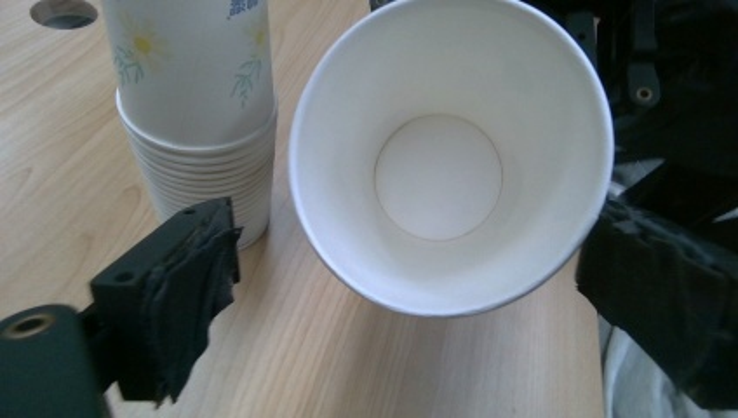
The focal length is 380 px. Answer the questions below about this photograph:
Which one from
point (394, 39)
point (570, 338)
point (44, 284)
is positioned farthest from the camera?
point (570, 338)

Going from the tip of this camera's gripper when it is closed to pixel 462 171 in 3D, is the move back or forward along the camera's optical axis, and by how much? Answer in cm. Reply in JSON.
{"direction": "forward", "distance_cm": 2.7}

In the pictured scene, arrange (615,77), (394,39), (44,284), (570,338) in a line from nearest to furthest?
1. (394,39)
2. (615,77)
3. (44,284)
4. (570,338)

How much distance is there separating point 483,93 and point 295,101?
0.258 m

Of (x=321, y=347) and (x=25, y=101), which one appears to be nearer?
(x=321, y=347)

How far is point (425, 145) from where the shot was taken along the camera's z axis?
14.3 cm

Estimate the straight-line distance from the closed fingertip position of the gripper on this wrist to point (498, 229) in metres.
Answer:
0.038

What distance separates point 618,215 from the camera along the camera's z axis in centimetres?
8.2

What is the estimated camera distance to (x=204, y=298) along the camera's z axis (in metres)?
0.079

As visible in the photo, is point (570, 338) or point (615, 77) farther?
point (570, 338)

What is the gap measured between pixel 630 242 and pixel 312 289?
198 mm

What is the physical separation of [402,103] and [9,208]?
253 millimetres

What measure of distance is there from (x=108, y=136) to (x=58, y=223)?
7.6 cm

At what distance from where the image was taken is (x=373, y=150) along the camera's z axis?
140 millimetres

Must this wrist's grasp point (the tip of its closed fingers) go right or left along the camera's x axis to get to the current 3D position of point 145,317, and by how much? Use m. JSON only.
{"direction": "left", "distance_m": 0.047}

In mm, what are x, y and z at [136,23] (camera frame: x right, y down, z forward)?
(-78, -63, 126)

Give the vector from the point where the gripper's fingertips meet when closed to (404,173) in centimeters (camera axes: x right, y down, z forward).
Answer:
(0.4, -2.1, 3.1)

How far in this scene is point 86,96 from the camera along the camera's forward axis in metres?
0.289

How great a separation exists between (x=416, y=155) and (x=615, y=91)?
7.8cm

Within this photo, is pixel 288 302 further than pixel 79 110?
No

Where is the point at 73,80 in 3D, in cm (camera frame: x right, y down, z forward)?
(-23.2, -10.1, 29.5)

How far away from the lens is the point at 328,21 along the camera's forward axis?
42.9 centimetres

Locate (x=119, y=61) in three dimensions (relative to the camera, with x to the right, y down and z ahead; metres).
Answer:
(-0.095, -0.056, 0.142)

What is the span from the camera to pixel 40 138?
0.261m

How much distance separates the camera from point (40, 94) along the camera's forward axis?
28.0cm

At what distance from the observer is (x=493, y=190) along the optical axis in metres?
0.139
